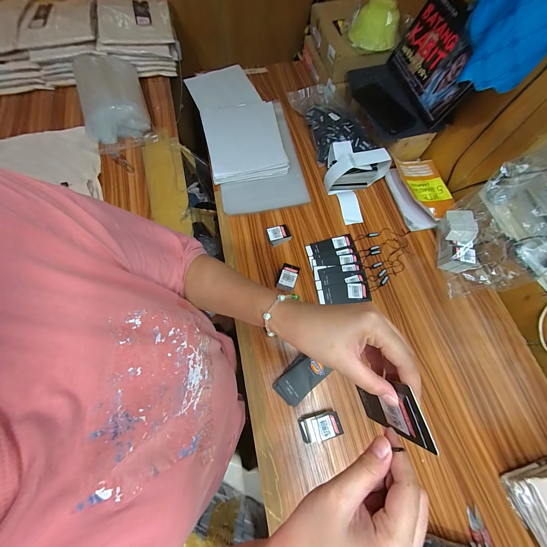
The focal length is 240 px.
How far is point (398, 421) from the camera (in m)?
0.221
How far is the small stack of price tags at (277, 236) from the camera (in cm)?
59.9
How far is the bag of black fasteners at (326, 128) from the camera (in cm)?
71.5
